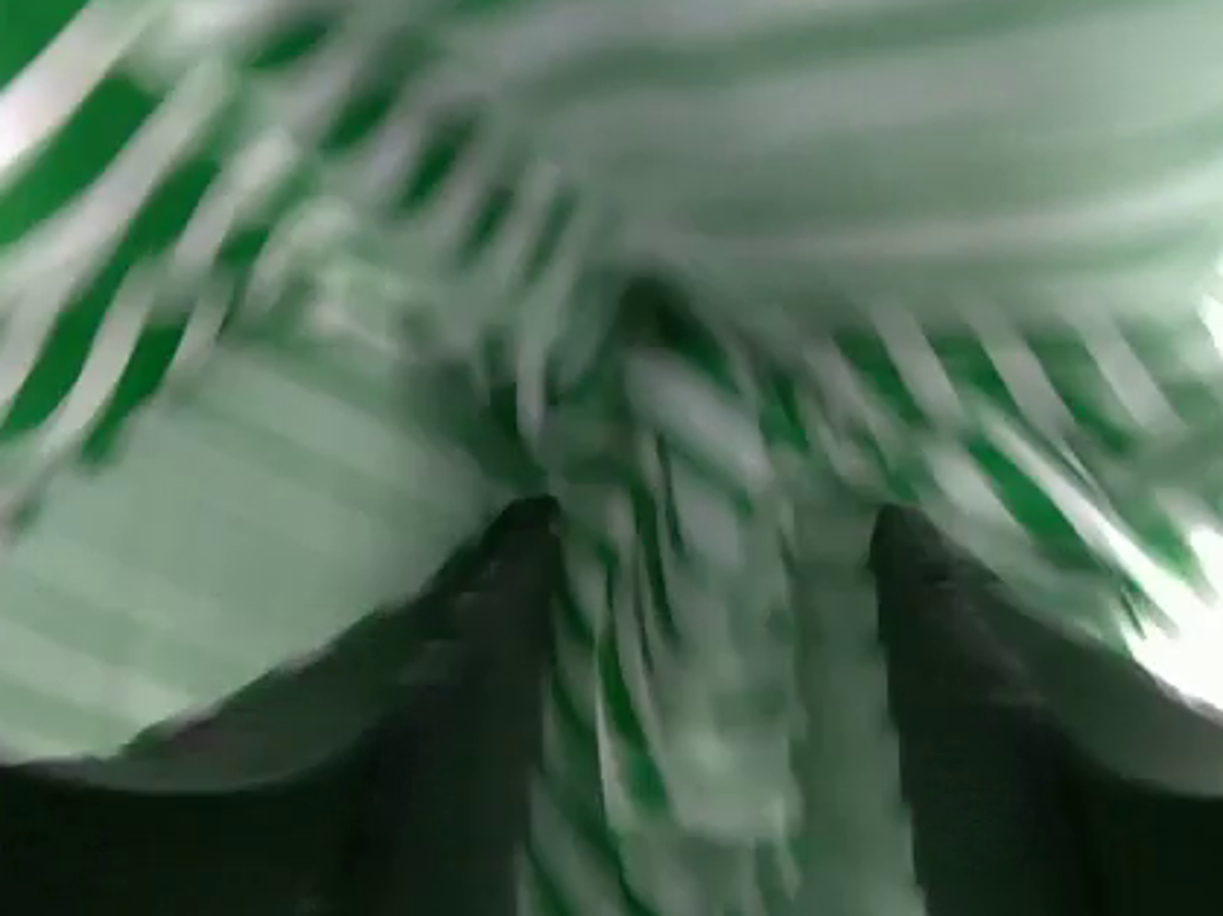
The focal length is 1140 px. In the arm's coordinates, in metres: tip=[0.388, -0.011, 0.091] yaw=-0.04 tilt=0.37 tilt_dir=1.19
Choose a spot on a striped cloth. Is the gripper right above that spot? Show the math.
Striped cloth: pixel (182, 272)
Where the gripper would land: (725, 516)
Offset right in the picture: about -0.057 m
Offset up in the picture: about 0.042 m
Picture right, in the arm's axes = (cos(yaw), sin(yaw)) = (cos(-0.04), sin(-0.04)) = (0.999, -0.040)
Picture up, in the arm's axes = (-sin(yaw), cos(yaw)) = (0.040, 0.999)
Move = offset right * picture right + offset up * picture up = -0.057 * (0.999, -0.040) + 0.042 * (0.040, 0.999) = (-0.055, 0.044) m
Goal = tip + move = (0.388, -0.011) + (-0.055, 0.044) = (0.333, 0.033) m
Distance to move = sqrt((-0.055)^2 + 0.044^2) = 0.070 m
Lined up (within 0.02 m)? 0.070 >= 0.02, so no
